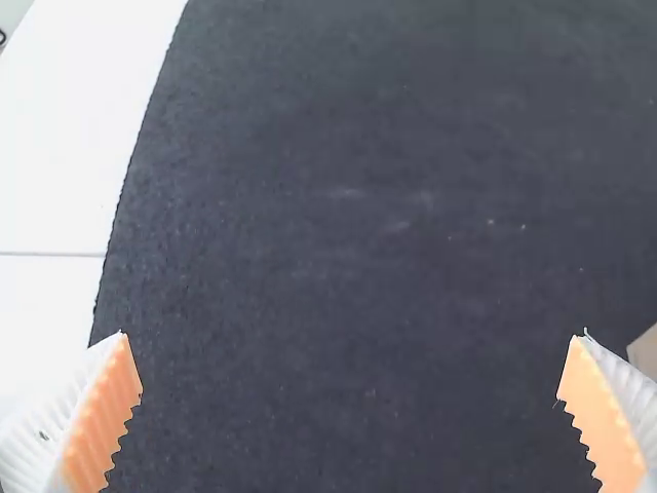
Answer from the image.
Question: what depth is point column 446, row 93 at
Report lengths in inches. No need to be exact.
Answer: 19

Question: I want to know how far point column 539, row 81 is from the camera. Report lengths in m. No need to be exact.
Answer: 0.49

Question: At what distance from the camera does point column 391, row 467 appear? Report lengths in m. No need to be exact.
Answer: 0.33

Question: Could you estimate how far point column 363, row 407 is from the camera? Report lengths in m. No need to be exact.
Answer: 0.35

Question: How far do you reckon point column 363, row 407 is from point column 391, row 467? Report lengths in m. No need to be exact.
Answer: 0.04

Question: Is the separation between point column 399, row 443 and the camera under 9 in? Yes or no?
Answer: no

